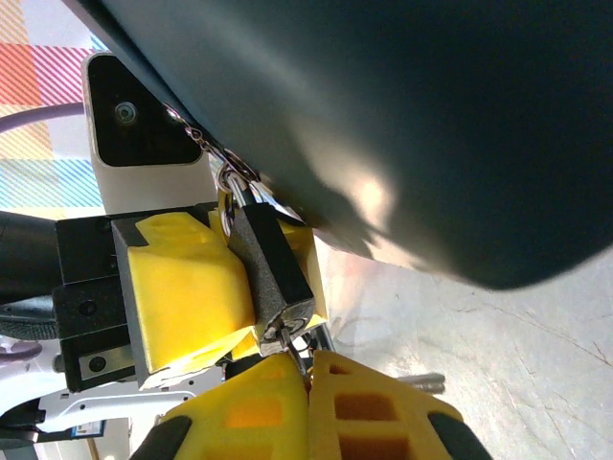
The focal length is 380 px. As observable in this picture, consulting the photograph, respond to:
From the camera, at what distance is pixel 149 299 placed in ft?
0.31

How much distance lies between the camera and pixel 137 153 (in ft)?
0.49

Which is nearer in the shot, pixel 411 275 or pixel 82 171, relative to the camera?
pixel 411 275

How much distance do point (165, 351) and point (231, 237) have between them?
33 millimetres

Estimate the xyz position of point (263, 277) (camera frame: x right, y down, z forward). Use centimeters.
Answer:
(-0.9, 1.1, 8.6)

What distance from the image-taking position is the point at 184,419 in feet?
0.20

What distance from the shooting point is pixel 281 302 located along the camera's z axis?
0.08m

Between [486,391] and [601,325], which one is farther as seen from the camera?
[486,391]

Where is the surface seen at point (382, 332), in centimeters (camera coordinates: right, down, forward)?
(7.2, 9.0, 33.6)

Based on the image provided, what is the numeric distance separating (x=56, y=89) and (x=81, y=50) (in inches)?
2.95

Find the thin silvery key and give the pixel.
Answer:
(295, 352)

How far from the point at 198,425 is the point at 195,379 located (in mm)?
428

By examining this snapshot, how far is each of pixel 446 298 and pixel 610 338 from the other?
0.10m

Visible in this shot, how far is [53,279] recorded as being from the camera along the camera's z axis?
194mm

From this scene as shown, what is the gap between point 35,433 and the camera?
404 mm

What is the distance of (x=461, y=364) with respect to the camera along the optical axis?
0.723ft

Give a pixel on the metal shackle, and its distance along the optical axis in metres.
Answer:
(228, 187), 0.101 metres

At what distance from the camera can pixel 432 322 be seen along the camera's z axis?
0.25 metres

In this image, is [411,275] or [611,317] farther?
[411,275]
